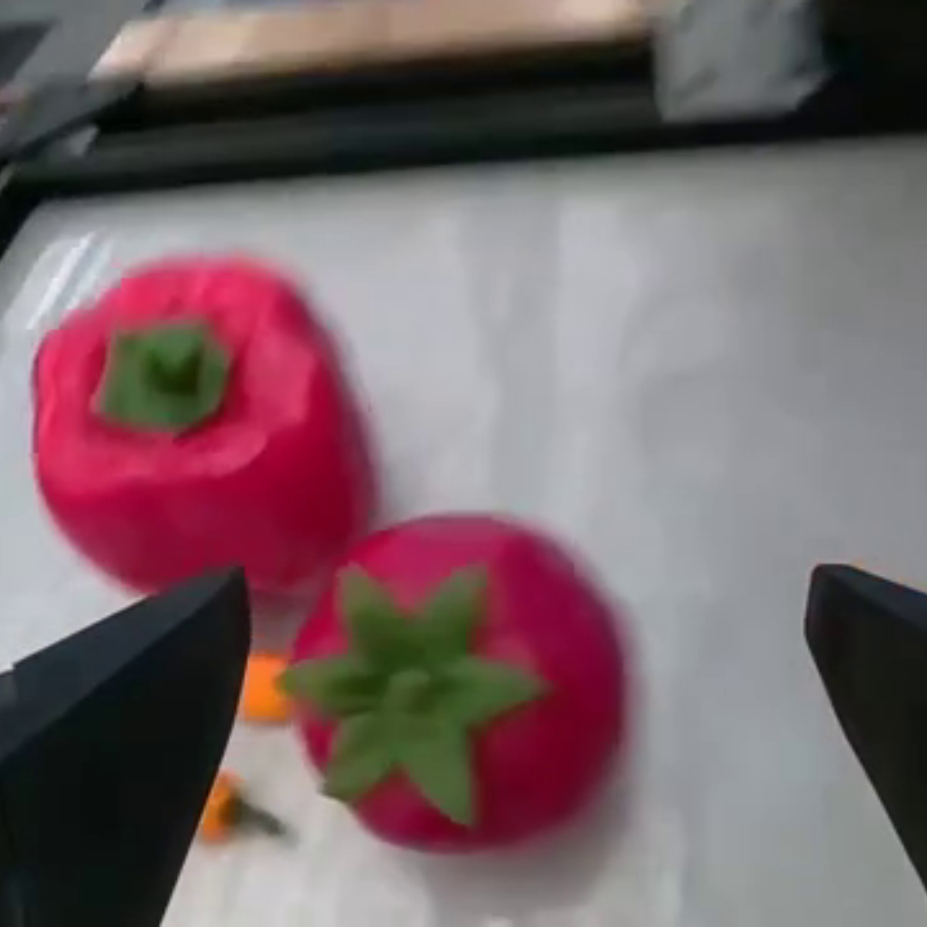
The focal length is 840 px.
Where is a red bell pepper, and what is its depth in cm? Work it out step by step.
Location: (196, 423)
Edge pixels: (34, 426), (359, 426)
Size in the image = 359 - 34 = 325 px
Actual size: about 6.8 cm
Depth = focal length * actual size / size in the image = 840 * 6.8 / 325 = 17.6 cm
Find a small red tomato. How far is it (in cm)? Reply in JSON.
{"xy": [457, 675], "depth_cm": 13.8}
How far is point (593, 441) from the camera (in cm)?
23.7
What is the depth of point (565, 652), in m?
0.146
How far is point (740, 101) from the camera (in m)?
0.299
